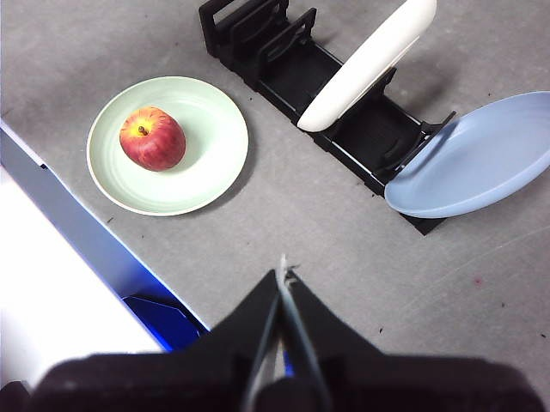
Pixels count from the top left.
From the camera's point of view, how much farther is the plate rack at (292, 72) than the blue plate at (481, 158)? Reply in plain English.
Seen from the camera, the plate rack at (292, 72) lies further off than the blue plate at (481, 158) by about 12.5 cm.
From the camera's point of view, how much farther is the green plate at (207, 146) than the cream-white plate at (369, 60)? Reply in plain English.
Seen from the camera, the green plate at (207, 146) lies further off than the cream-white plate at (369, 60) by about 16.7 cm.
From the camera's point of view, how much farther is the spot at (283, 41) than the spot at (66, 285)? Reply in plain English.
Seen from the camera, the spot at (283, 41) lies further off than the spot at (66, 285) by about 8.2 cm.
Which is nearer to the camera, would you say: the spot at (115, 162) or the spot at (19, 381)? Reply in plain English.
In the comparison between the spot at (115, 162) and the spot at (19, 381), the closer to the camera is the spot at (19, 381).
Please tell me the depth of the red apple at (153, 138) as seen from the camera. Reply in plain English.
The red apple at (153, 138) lies at roughly 44.3 cm from the camera.
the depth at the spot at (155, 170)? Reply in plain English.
Seen from the camera, the spot at (155, 170) lies at a depth of 47.1 cm.
